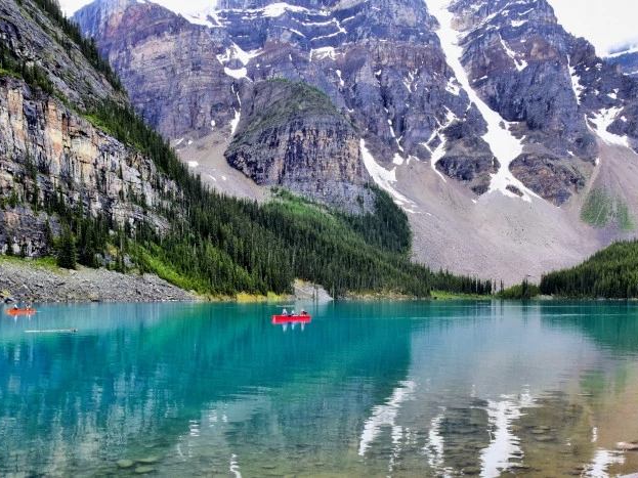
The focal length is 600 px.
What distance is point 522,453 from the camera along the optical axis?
19118 millimetres

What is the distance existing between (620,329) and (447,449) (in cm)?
6267

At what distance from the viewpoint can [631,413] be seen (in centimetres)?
2553

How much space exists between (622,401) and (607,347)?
26.9 metres

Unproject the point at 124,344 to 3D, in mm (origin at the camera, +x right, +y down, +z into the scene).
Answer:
(-15580, 8459, 48319)

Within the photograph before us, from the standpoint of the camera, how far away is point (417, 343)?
178 ft

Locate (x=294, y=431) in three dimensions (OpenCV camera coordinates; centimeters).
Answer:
(-90, 709, 2210)

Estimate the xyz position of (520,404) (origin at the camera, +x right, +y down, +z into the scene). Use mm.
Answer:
(9208, 7576, 27196)

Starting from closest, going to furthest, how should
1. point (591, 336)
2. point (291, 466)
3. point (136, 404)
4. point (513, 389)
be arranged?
1. point (291, 466)
2. point (136, 404)
3. point (513, 389)
4. point (591, 336)

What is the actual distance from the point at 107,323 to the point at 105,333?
31.5ft

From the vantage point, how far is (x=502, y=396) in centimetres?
2911

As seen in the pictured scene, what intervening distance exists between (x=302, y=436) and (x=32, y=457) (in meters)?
8.70

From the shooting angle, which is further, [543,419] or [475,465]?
[543,419]

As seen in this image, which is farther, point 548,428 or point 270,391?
point 270,391

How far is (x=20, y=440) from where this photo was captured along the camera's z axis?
67.2ft

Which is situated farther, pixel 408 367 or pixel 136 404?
pixel 408 367

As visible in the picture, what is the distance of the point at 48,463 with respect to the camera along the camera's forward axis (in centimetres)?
1805

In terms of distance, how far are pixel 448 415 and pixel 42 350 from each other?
31.8 meters

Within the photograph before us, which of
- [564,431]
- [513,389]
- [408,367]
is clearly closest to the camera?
[564,431]

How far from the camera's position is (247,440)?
20.8m

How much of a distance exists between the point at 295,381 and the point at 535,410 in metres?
13.1

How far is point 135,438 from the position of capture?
68.9 feet

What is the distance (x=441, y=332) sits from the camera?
66.9m
